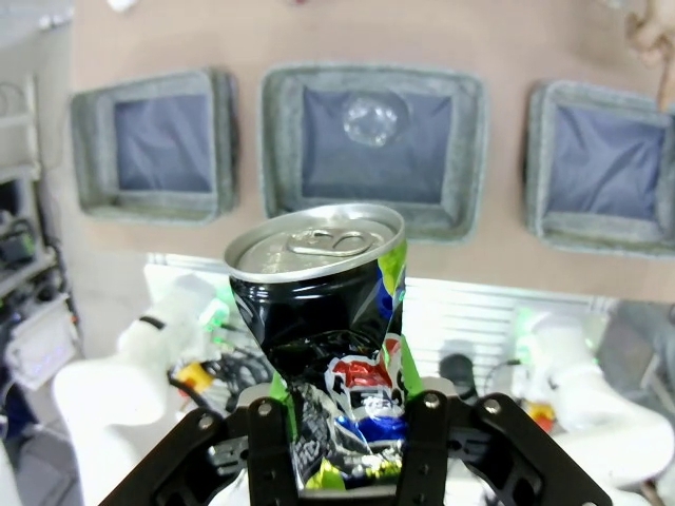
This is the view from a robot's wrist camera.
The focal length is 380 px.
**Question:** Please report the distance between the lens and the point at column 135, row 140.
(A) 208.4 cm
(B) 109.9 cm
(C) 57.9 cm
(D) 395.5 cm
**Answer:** C

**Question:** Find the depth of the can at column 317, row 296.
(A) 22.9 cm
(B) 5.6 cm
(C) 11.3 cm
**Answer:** C

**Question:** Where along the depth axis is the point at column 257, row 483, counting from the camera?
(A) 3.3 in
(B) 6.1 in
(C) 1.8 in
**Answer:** A

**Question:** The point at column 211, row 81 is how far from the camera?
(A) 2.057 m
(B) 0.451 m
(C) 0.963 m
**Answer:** B

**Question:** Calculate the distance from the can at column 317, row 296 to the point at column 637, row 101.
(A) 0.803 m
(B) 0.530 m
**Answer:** B

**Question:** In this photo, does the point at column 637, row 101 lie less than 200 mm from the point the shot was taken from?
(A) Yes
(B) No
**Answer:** B

